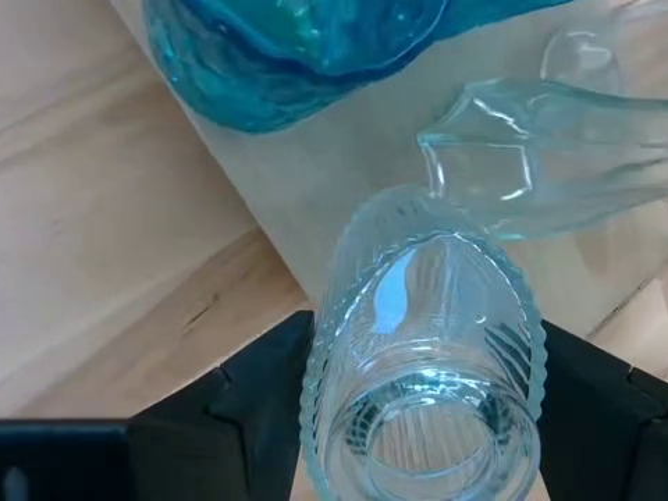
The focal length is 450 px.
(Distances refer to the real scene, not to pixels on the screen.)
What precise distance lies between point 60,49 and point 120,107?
28 millimetres

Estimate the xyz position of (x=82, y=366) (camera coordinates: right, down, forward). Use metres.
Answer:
(-0.104, 0.049, 0.197)

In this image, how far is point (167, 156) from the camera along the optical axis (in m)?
0.197

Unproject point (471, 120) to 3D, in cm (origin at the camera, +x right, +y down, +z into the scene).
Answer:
(6.0, -5.6, 19.1)

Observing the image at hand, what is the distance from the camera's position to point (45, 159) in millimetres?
184

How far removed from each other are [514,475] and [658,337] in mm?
318

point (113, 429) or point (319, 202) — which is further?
point (319, 202)

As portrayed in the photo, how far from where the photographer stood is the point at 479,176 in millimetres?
196

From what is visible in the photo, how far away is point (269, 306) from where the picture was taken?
219 millimetres

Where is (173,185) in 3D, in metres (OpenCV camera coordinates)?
(-0.068, -0.028, 0.199)

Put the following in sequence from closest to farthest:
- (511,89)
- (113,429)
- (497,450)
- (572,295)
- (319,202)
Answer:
(113,429) → (497,450) → (319,202) → (511,89) → (572,295)

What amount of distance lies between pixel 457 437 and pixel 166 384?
15.9cm

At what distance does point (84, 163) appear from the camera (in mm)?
188

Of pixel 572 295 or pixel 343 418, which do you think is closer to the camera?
pixel 343 418

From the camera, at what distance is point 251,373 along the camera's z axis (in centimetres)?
7.3

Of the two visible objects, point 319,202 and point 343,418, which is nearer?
point 343,418

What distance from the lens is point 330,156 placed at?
0.173 m

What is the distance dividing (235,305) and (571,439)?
0.165m

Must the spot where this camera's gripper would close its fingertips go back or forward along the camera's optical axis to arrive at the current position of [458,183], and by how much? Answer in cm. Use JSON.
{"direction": "forward", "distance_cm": 8.5}

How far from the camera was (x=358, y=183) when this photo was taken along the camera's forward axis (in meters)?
0.178

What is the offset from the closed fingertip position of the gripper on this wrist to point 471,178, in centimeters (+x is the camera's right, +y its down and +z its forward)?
(4.0, -5.2, 8.7)

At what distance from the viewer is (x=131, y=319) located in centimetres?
20.1

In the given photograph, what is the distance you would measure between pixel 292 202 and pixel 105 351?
10.5 centimetres

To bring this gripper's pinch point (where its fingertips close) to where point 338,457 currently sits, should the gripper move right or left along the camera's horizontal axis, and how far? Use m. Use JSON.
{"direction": "left", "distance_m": 0.019}

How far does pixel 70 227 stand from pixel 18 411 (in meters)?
0.077

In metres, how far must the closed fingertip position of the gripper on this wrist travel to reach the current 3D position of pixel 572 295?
0.155

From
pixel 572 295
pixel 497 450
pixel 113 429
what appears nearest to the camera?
pixel 113 429
